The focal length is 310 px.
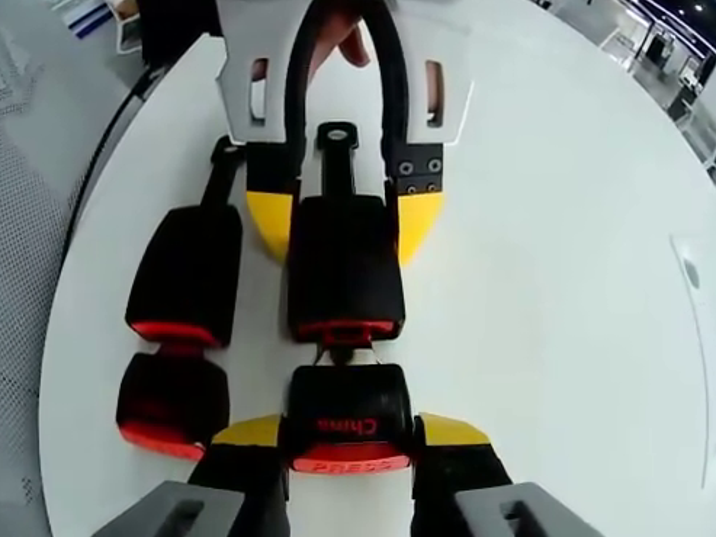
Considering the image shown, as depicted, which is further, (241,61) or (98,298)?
(98,298)

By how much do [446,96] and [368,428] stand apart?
12.7 centimetres

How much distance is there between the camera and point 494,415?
0.427 ft

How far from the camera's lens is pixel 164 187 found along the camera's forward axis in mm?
180

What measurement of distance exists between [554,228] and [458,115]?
0.449 ft

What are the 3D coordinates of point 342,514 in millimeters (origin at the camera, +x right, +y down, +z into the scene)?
(-5, 109, 104)

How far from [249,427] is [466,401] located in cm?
10.1

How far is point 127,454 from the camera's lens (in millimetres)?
101

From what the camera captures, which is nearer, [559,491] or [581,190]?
[559,491]

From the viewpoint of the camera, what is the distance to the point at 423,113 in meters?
0.104

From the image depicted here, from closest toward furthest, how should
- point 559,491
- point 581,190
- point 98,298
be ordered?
point 559,491 → point 98,298 → point 581,190

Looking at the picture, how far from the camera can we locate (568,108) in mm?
293

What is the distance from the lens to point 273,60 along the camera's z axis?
0.285 feet

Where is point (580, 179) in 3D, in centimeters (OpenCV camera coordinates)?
(21.0, -8.7, 22.6)

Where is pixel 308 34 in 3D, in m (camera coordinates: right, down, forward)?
(-0.016, -0.086, 0.087)

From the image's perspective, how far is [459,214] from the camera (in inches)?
7.30

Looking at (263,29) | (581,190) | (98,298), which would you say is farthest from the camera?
(581,190)

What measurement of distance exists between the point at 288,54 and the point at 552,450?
0.721 feet

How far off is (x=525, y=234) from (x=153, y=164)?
27.6 centimetres

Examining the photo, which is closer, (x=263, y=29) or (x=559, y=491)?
(x=263, y=29)

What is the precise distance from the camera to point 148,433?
0.091 meters

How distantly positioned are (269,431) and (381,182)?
0.156 m

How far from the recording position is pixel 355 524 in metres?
0.102
